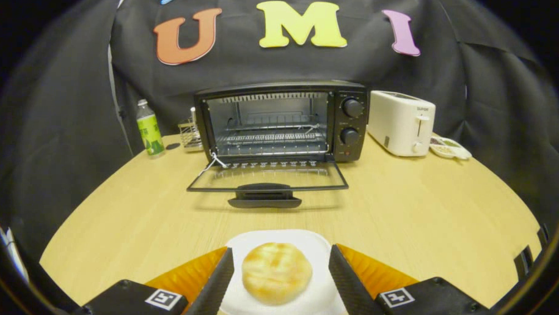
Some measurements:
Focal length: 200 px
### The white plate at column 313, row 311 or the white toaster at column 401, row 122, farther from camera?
The white toaster

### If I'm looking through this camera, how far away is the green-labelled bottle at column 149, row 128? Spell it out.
Forty-nine centimetres

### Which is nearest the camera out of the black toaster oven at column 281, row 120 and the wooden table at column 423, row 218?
The wooden table

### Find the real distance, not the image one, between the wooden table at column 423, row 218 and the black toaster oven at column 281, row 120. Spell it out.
Forty-seven centimetres

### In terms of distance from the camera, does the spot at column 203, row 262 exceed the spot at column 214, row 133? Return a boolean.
False

